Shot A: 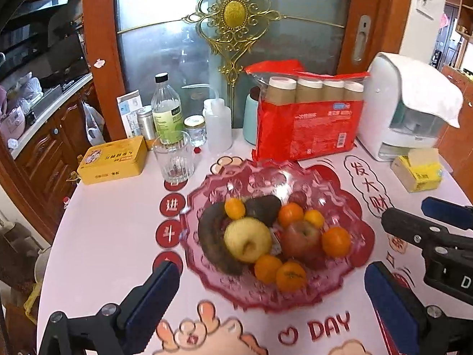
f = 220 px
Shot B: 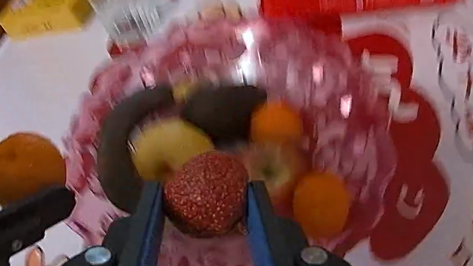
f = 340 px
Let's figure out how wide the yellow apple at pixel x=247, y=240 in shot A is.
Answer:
~0.066 m
